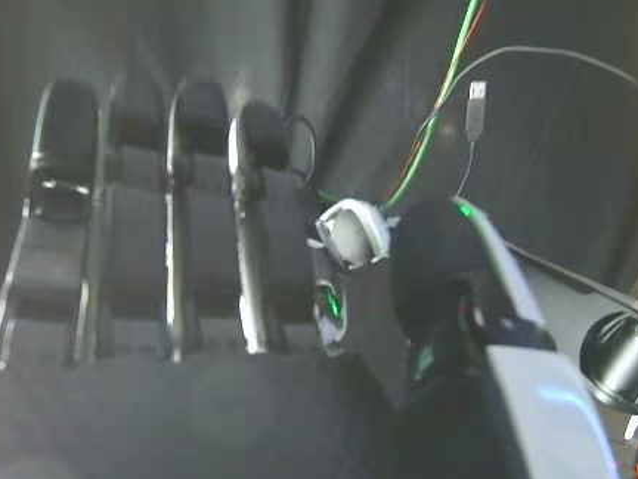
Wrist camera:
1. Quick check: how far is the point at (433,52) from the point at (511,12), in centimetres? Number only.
13.6
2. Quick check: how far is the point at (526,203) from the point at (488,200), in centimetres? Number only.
8.9
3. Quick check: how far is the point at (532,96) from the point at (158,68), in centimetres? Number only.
63.3
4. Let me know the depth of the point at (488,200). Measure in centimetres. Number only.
95.5
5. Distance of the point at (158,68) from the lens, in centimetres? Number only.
66.3
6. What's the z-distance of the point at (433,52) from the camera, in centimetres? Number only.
79.7
